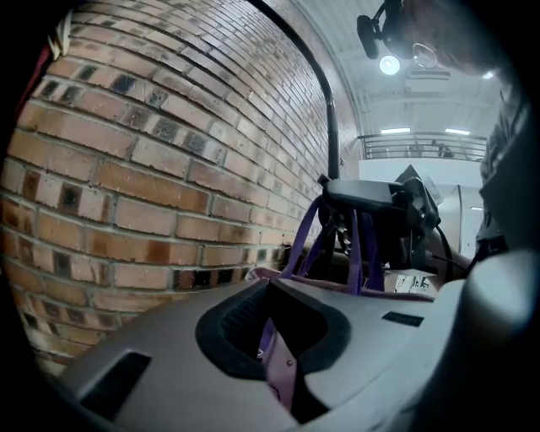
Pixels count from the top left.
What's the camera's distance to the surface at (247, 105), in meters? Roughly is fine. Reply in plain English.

From where the picture was taken, the surface at (247, 105) is about 0.32 m away.

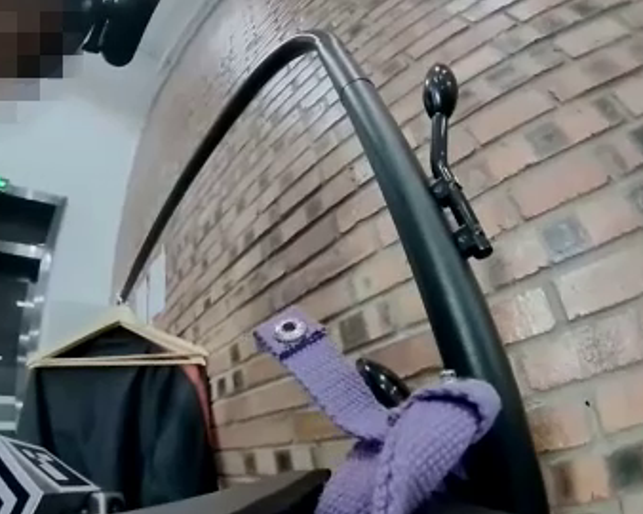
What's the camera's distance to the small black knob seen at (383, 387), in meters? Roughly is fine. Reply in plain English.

From where the picture was taken, the small black knob seen at (383, 387) is about 0.12 m away.

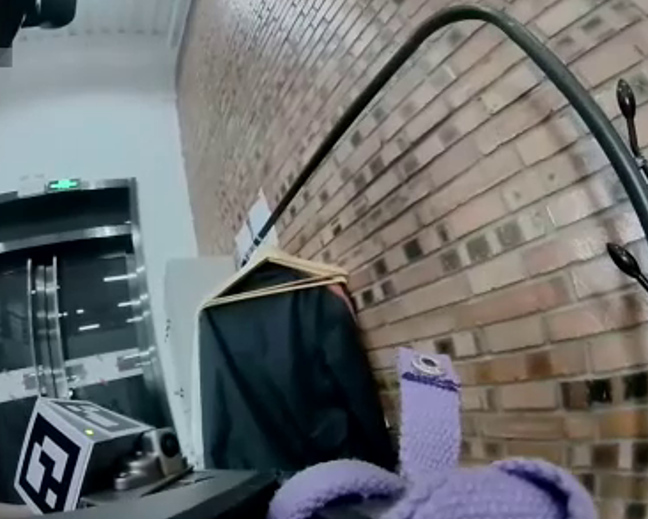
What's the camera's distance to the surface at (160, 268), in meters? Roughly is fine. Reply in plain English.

From where the picture was taken, the surface at (160, 268) is about 2.20 m away.

